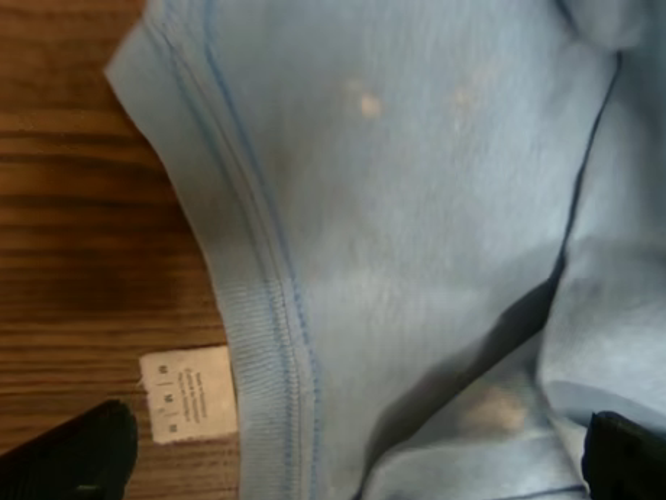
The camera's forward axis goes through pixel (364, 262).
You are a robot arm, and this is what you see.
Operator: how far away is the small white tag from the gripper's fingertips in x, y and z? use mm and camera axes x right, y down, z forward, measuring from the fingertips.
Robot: (-47, -4, 30)
